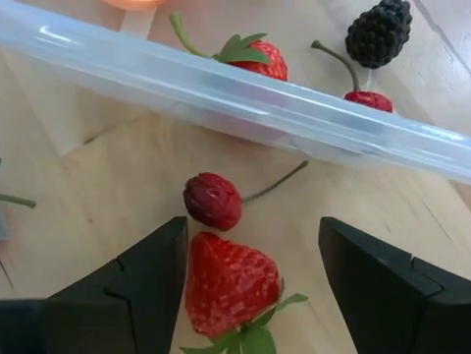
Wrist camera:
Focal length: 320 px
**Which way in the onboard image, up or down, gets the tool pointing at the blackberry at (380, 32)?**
Up

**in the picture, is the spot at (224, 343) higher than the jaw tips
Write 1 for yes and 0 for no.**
0

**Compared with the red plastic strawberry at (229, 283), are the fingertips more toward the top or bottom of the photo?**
Top

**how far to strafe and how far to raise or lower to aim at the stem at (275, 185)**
0.007 m to the right, then 0.007 m up

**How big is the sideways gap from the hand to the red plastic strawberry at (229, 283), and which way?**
0.011 m to the left

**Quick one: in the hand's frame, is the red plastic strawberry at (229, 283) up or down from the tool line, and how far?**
0.010 m down

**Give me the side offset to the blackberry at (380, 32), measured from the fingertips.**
0.048 m to the right

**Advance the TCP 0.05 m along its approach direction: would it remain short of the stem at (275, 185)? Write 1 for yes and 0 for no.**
0

